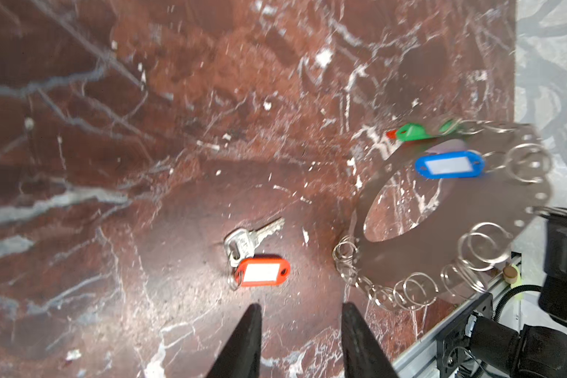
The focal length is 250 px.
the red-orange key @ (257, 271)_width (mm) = 23
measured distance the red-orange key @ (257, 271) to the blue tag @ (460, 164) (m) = 0.169
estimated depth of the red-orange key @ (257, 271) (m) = 0.198
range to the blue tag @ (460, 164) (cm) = 17.5
